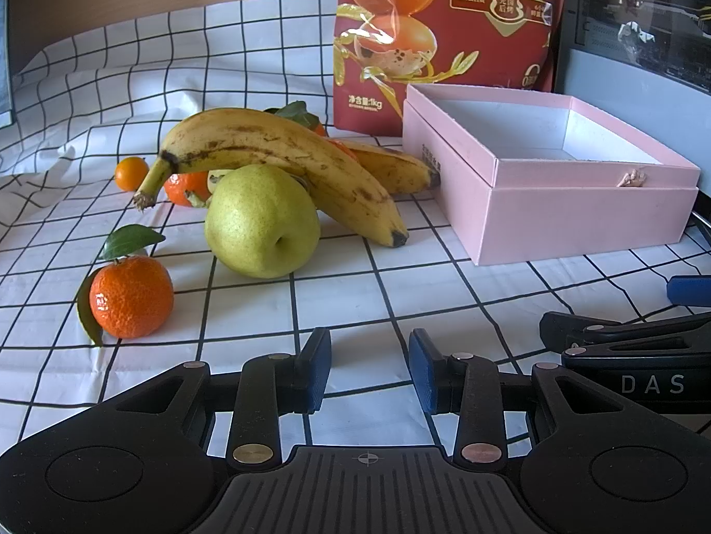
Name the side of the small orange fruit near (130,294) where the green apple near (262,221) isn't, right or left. Left
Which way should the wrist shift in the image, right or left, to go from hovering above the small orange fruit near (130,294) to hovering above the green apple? Right
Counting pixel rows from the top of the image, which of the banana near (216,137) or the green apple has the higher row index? The green apple
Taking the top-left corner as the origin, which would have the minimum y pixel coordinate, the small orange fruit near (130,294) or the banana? The banana
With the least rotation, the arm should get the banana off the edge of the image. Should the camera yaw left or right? Right
